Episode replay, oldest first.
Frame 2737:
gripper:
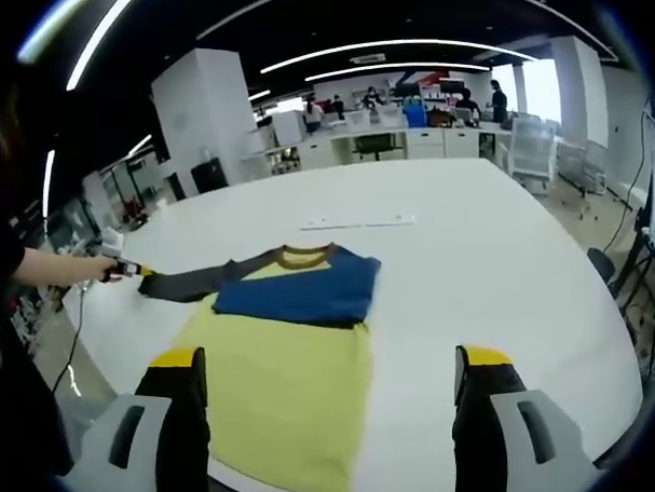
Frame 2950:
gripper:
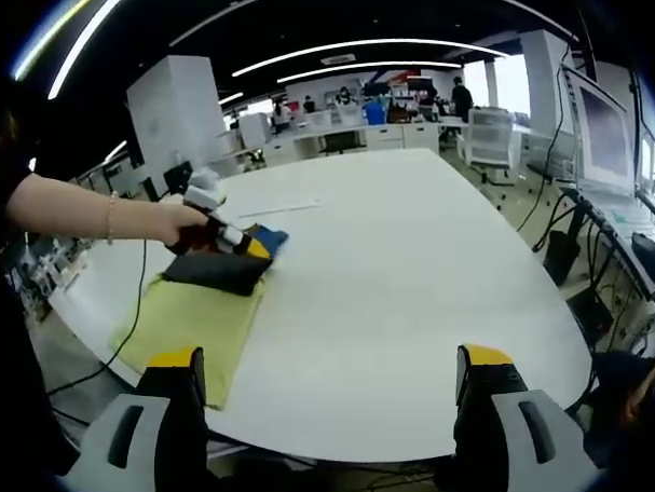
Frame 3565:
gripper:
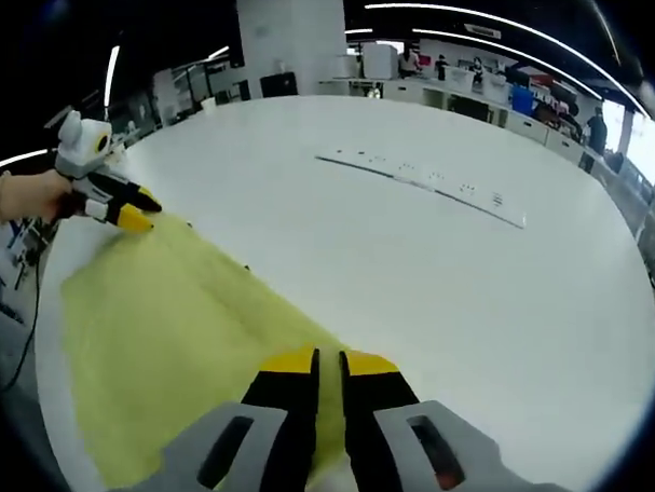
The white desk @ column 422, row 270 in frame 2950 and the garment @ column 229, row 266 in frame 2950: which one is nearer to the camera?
The white desk.
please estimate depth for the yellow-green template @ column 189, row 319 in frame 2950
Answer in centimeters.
35 cm.
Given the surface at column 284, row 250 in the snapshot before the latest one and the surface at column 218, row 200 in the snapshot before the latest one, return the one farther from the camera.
The surface at column 284, row 250 in the snapshot before the latest one.
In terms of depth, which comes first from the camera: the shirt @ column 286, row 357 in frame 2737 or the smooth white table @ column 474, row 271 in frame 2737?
The shirt.
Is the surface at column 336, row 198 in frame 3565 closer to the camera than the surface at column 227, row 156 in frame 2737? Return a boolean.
True
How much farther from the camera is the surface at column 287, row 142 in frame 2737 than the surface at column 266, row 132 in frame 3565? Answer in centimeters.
195 cm.
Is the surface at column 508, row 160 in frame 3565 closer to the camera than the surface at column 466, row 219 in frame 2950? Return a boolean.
True
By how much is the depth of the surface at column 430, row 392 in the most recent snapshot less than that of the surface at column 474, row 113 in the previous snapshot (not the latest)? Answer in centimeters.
130 cm.
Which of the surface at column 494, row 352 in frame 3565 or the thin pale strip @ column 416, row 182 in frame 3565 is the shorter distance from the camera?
The surface at column 494, row 352 in frame 3565.
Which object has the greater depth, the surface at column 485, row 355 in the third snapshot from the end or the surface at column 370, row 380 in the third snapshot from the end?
The surface at column 370, row 380 in the third snapshot from the end.
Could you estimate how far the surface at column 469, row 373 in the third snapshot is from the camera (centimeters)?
10 cm.
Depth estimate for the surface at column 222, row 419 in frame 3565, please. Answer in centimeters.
5 cm.
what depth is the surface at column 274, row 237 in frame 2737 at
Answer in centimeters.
61 cm.
